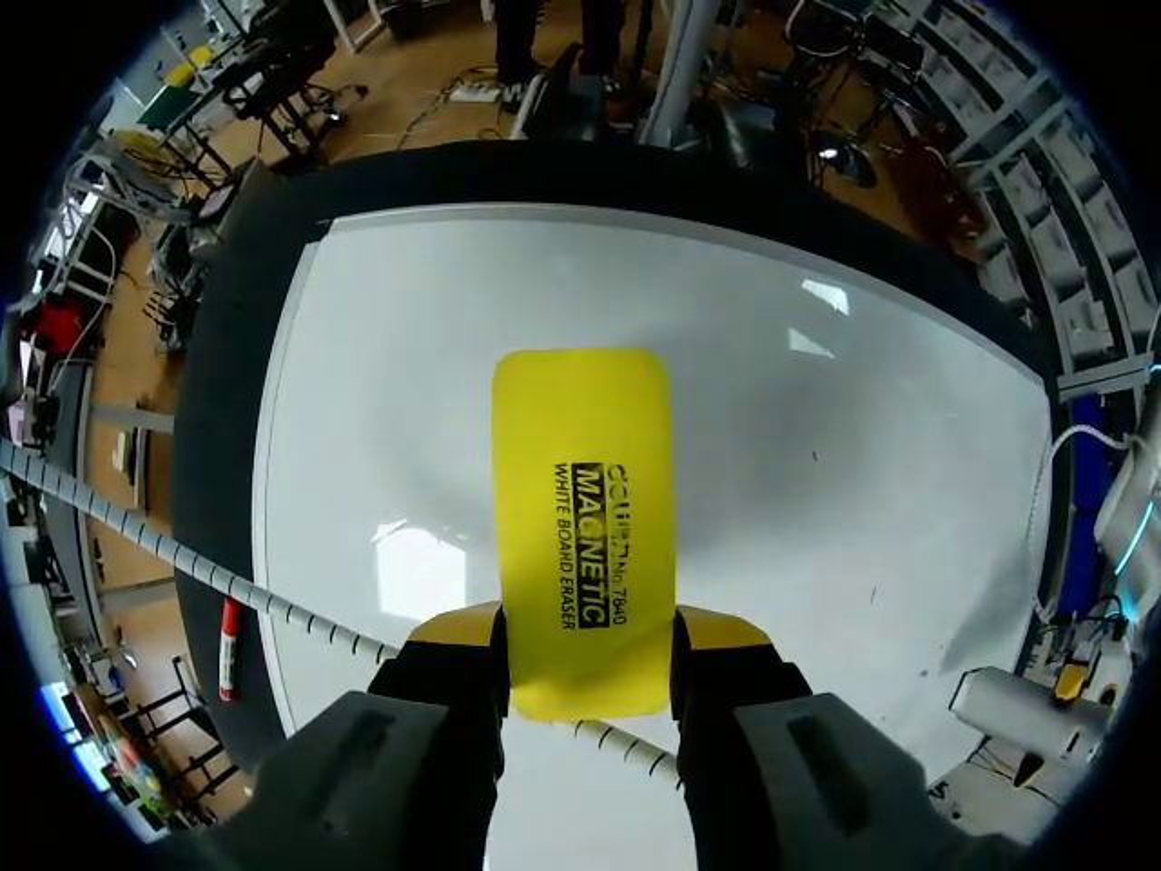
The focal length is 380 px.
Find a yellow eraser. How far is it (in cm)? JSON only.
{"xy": [583, 440], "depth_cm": 9.4}
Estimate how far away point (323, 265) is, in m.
0.213
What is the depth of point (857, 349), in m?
0.216
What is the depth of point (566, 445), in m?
0.094
